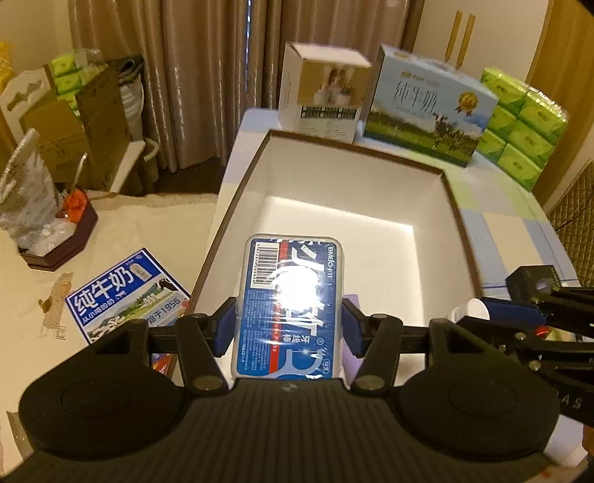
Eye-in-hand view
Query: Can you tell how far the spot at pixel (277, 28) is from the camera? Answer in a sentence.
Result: The range from the camera to the spot at pixel (277, 28) is 99.0 centimetres.
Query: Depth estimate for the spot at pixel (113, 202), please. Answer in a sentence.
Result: The estimated depth of the spot at pixel (113, 202) from the camera is 73.7 centimetres.
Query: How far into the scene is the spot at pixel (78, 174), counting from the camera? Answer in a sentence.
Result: The estimated depth of the spot at pixel (78, 174) from the camera is 64.5 centimetres.
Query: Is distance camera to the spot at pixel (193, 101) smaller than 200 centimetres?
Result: yep
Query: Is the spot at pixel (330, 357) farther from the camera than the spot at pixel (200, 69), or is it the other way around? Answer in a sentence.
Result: From the camera's viewpoint, the farther of the spot at pixel (330, 357) and the spot at pixel (200, 69) is the spot at pixel (200, 69).
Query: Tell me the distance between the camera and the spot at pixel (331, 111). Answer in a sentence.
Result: The spot at pixel (331, 111) lies at roughly 46.3 centimetres from the camera.
